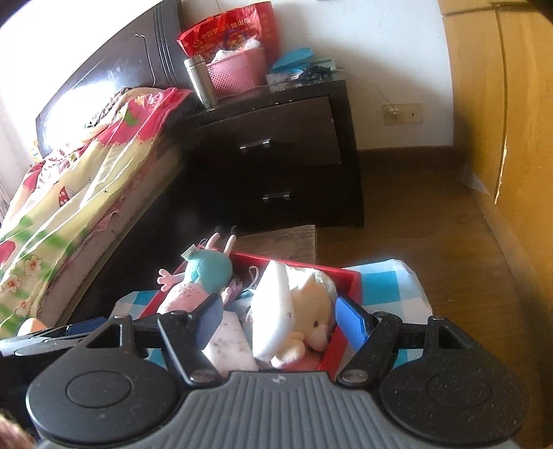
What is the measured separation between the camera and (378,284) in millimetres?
347

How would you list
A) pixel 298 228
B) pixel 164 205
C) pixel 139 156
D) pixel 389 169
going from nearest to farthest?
pixel 298 228 → pixel 139 156 → pixel 164 205 → pixel 389 169

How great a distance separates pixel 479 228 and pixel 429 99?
0.536 meters

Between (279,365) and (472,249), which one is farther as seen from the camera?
(472,249)

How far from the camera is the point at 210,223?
0.945 metres

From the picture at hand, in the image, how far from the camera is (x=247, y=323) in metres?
0.307

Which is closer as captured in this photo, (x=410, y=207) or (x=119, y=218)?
(x=119, y=218)

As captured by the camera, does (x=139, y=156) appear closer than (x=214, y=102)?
Yes

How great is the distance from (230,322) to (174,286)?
12.8 centimetres

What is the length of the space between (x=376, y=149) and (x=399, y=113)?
0.610ft

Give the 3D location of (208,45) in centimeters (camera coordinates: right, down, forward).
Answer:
(-26.6, -73.4, 73.7)

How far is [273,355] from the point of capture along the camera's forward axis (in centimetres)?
22.5

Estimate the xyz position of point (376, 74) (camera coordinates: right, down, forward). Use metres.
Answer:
(0.370, -0.632, 0.784)

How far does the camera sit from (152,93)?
744 mm

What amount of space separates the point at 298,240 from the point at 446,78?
89.3 centimetres

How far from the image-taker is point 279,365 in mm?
236

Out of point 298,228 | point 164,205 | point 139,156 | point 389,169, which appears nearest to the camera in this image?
point 298,228

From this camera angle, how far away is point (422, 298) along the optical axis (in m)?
0.305

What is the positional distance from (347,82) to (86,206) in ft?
3.142

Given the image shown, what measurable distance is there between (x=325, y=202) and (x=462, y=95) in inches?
26.20

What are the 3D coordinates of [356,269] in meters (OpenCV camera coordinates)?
(0.118, 0.044, 0.379)

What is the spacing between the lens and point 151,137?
0.632m

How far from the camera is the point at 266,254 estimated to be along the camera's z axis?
494 mm
